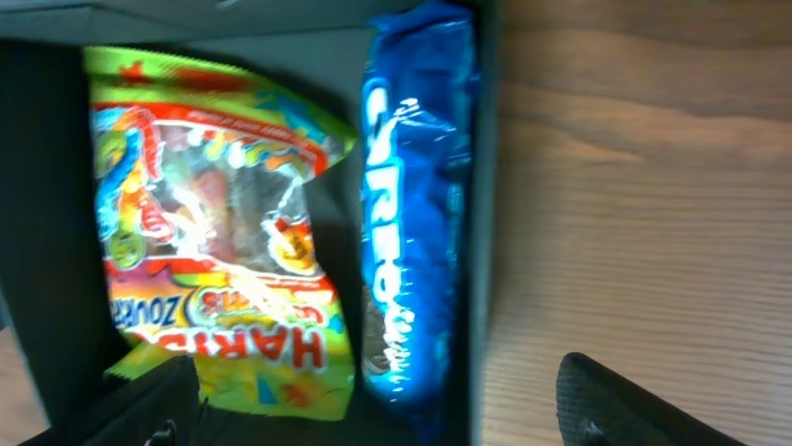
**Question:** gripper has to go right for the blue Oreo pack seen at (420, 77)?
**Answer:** yep

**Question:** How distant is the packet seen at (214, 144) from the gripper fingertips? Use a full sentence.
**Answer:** The distance from the fingertips to the packet seen at (214, 144) is 133 millimeters.

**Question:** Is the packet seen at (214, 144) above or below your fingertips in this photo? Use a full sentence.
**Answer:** The packet seen at (214, 144) appears above the fingertips in the photo.

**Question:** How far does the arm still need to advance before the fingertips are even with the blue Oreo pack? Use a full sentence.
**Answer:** Depth-wise, along the approach, the blue Oreo pack lies in front of the fingers by 85 millimeters.

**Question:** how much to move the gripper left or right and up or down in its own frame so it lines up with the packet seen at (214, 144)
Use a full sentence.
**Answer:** The sideways and vertical offset from the gripper's axis to the packet seen at (214, 144) is 69 millimeters left and 30 millimeters up.

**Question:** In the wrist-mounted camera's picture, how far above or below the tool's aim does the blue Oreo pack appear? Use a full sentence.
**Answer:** Relative to where the jaws point in the wrist view, the blue Oreo pack is 59 millimeters up.

